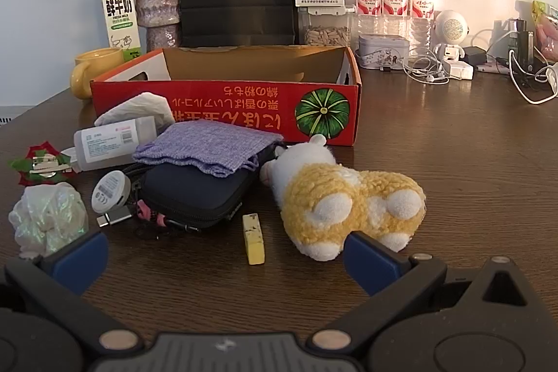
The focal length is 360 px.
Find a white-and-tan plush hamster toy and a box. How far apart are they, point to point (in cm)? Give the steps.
White-and-tan plush hamster toy: at (324, 200), depth: about 21.6 cm
Box: at (297, 92), depth: about 37.5 cm
Gap in the image plane: about 9.2 cm
Depth gap = 37.5 - 21.6 = 15.9 cm
Distance = sqrt(gap in the image plane^2 + depth gap^2) = sqrt(9.2^2 + 15.9^2) = 18.4 cm
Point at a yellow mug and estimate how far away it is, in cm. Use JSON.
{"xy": [91, 63], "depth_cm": 60.6}
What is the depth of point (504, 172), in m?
0.310
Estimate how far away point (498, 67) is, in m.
0.662
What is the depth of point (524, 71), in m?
0.589
